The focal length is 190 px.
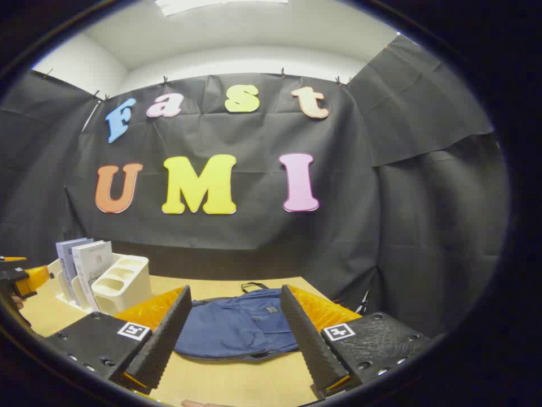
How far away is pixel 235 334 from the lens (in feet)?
1.015

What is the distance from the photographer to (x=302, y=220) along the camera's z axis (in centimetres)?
85.1

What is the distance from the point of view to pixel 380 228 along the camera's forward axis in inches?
33.69

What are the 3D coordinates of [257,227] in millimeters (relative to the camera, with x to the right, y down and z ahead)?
(-59, 124, 818)

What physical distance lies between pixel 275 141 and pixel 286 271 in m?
0.748

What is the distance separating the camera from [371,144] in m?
0.892

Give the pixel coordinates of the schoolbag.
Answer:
(237, 328)

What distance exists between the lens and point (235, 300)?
47.0 centimetres

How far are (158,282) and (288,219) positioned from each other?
0.684m

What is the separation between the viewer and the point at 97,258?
306 millimetres

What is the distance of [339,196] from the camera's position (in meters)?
0.881

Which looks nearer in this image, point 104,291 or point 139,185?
point 104,291

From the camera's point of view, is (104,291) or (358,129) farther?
(358,129)

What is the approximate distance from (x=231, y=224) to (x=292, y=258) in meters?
0.351

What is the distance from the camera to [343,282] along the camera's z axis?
32.12 inches

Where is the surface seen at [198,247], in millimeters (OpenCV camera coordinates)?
(-330, 231, 763)

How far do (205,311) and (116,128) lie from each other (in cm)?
131.0

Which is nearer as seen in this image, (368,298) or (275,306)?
(275,306)
